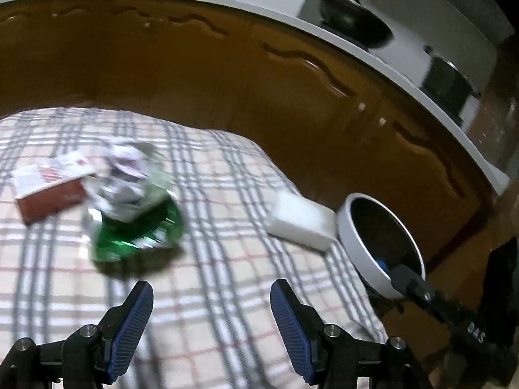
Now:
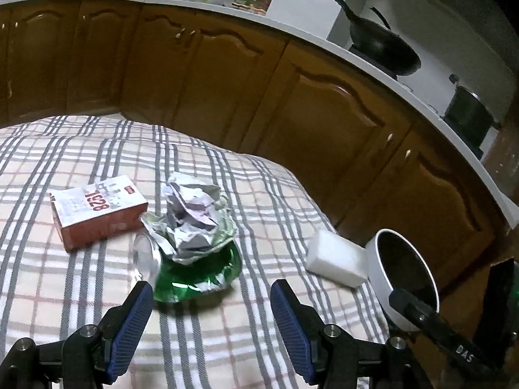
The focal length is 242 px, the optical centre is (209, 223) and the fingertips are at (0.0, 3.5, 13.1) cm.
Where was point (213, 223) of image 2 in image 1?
[144, 176]
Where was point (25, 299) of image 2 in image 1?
out of view
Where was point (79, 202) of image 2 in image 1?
[34, 177]
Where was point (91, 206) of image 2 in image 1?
[44, 179]
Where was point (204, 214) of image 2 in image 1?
[134, 168]
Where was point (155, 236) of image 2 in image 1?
[95, 196]
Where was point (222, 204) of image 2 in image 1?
[159, 162]
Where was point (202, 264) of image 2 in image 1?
[143, 222]
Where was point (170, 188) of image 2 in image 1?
[105, 149]
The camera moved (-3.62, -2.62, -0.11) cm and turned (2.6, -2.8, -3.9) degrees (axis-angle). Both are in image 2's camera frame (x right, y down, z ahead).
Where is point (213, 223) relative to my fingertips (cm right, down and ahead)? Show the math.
Same point in image 1: (144, 176)
Lens distortion: small
Corrected for the turn = (144, 176) rotated by (-2.6, 2.8, 3.9) degrees = (160, 184)
Disparity in x = 160 - 213 = -53 px
Pixels from centre = 160 - 209 = -49 px
Depth = (focal length * move right - pixels from centre * move ahead) / disparity = (242 * (-3.62) - (-49) * (-0.11)) / (-53) = (-876.04 - 5.39) / (-53) = -881.43 / (-53) = 16.6 cm
Right of the camera = (x - centre x) * depth / focal length = (213 - 209) * 16.6 / 242 = 0.3 cm
Down from the camera = (y - centre y) * depth / focal length = (223 - 223) * 16.6 / 242 = 0.0 cm
From the fingertips = (right, down, depth) - fingertips = (0.3, 0.0, 16.6) - (0.0, 3.5, 13.1) = (0.3, -3.5, 3.5) cm
If I closed now, would that point be between the fingertips? no
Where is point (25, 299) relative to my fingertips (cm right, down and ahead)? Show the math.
Same point in image 1: out of view, so can't triangulate
Depth: about 14.0 cm
Right of the camera: about -14.3 cm
Down from the camera: about 5.9 cm
From the fingertips = (right, down, depth) - fingertips = (-14.3, 5.9, 14.0) - (0.0, 3.5, 13.1) = (-14.3, 2.4, 0.9) cm
If I closed now, would that point be between the fingertips? no
